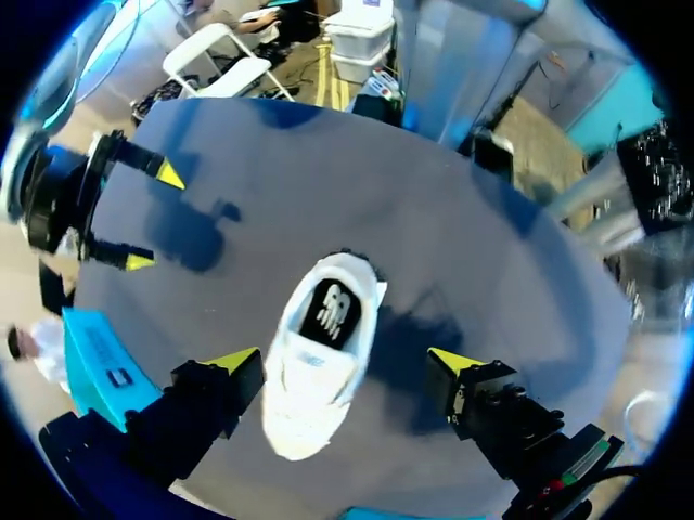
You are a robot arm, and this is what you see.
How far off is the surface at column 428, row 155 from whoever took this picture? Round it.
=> 32 centimeters.
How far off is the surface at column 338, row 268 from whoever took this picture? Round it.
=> 19 centimeters.
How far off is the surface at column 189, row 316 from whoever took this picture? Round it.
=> 32 centimeters.
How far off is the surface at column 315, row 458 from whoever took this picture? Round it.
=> 27 centimeters.
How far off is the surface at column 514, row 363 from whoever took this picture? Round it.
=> 27 centimeters.
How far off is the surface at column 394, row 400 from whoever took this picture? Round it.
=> 28 centimeters.
